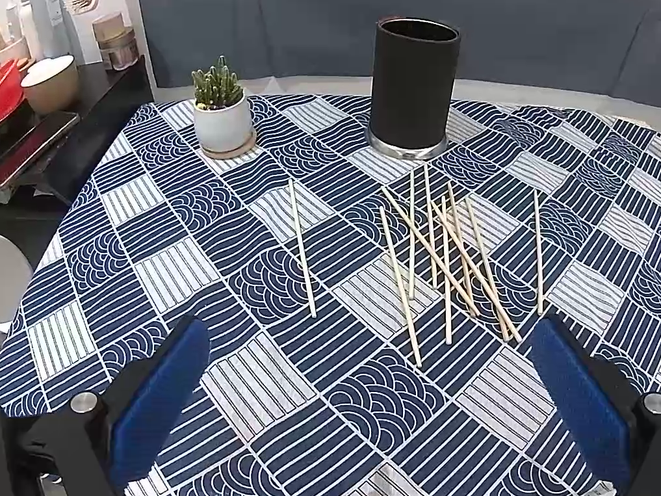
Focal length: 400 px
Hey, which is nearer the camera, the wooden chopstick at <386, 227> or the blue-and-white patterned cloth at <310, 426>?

The blue-and-white patterned cloth

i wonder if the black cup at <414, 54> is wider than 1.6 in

Yes

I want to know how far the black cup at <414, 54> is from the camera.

About 43.8 cm

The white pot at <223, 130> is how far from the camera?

About 47.9 cm

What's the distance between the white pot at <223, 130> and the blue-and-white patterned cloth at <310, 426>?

About 36.4 cm

